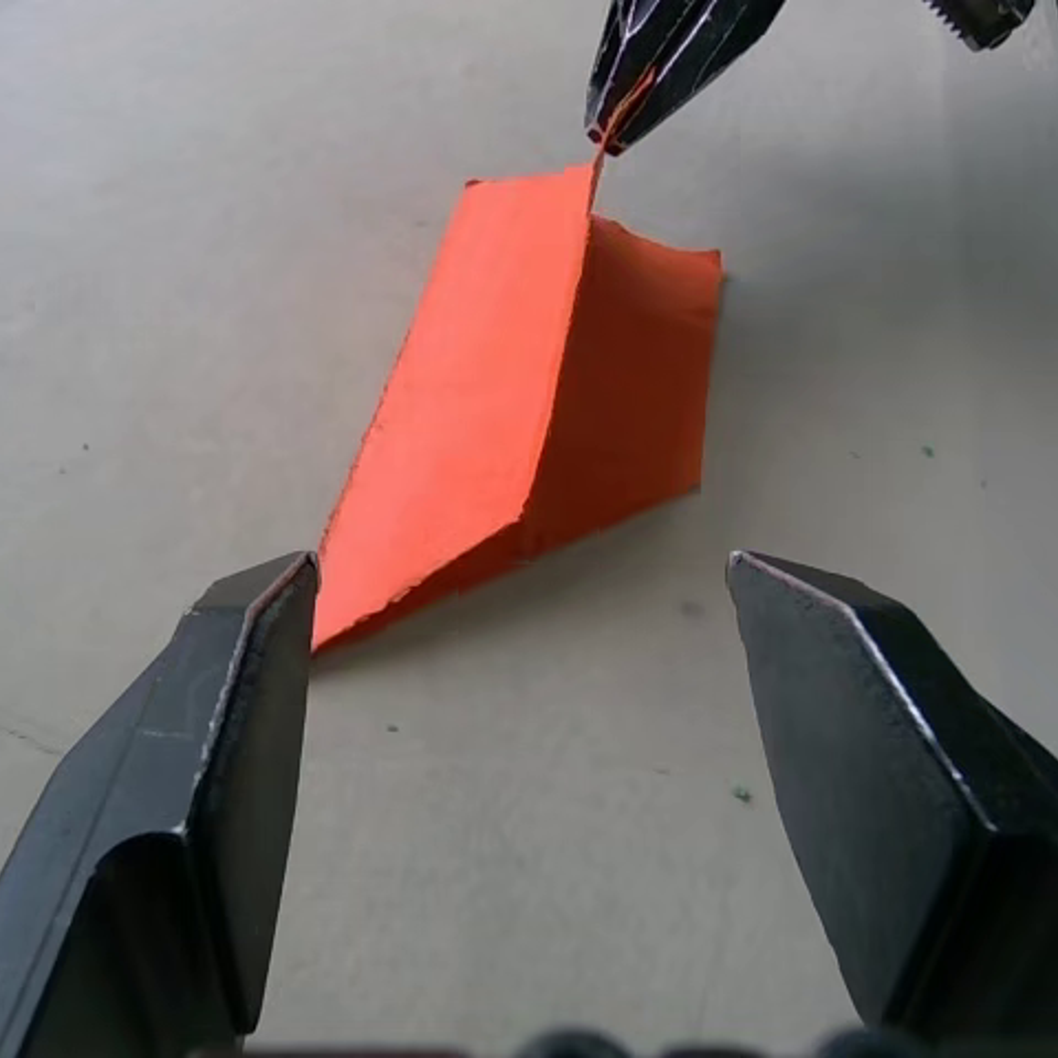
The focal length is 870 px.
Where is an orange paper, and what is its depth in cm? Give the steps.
Position in the image: (538, 417)
Edges: (390, 376), (681, 493)
Apparent size = √((681 − 390)² + (493 − 376)²) = 314 px
Actual size ≈ 6.8 cm
Distance = focal length × actual size / apparent size = 870 × 6.8 / 314 = 18.8 cm
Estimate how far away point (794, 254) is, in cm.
24.0
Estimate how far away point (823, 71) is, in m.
0.30
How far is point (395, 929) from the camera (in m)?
0.13
